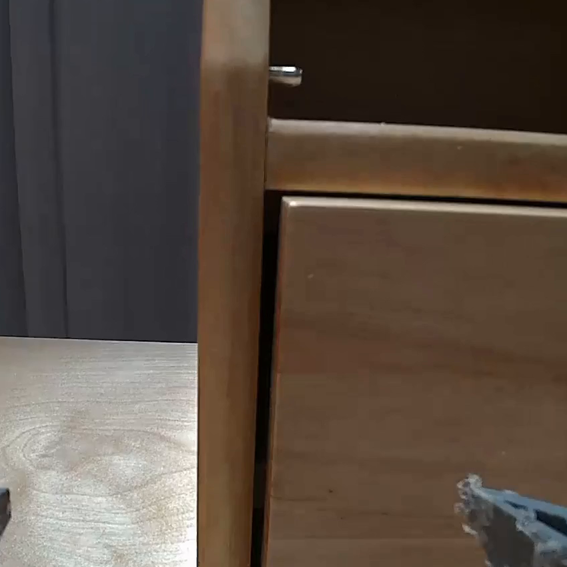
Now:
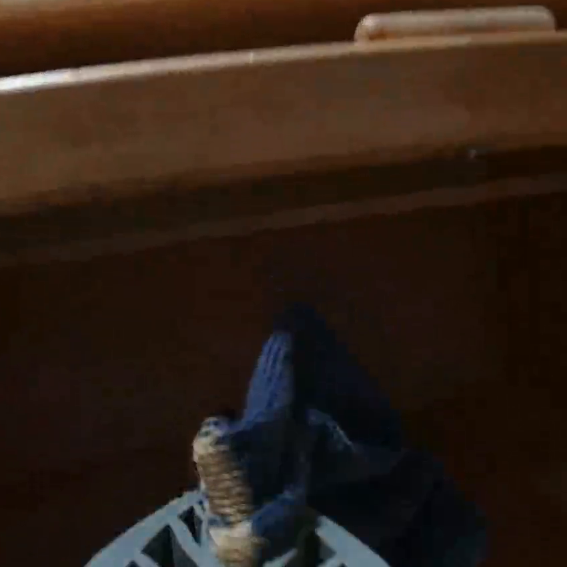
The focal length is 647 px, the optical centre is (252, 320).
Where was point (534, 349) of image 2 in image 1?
out of view
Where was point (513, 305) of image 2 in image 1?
out of view
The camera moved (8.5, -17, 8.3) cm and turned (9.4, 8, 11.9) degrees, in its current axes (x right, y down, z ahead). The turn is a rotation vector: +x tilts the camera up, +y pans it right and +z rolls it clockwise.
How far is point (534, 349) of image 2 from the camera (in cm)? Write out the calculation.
Same point in image 1: out of view, so can't triangulate
Depth ≈ 44.3 cm
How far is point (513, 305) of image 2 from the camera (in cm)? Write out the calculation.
Same point in image 1: out of view, so can't triangulate
Depth ≈ 46.6 cm
